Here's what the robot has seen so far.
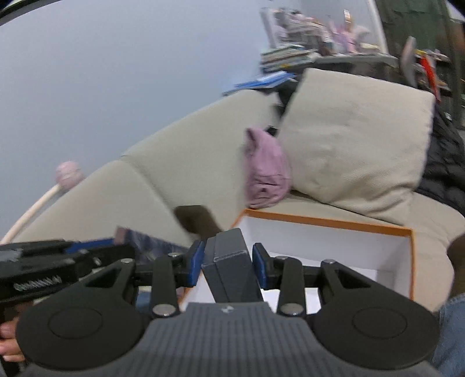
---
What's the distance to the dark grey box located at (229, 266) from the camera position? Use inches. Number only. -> 4.5
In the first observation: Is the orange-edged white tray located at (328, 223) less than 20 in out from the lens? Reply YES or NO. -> YES
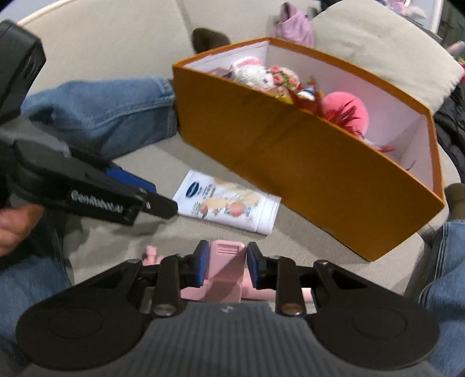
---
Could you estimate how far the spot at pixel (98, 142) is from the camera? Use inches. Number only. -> 9.0
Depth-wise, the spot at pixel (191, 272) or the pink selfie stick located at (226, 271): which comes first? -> spot at pixel (191, 272)
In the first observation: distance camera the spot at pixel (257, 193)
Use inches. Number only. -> 22.7
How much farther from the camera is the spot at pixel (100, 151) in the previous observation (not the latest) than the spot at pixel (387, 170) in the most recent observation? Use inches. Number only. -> 16.8
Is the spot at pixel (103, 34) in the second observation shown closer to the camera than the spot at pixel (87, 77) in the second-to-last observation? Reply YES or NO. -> YES
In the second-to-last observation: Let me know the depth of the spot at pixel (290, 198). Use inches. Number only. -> 22.2
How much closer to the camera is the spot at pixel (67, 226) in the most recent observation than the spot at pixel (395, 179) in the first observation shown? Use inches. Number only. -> 5.8
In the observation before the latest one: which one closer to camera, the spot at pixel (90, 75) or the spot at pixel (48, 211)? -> spot at pixel (48, 211)
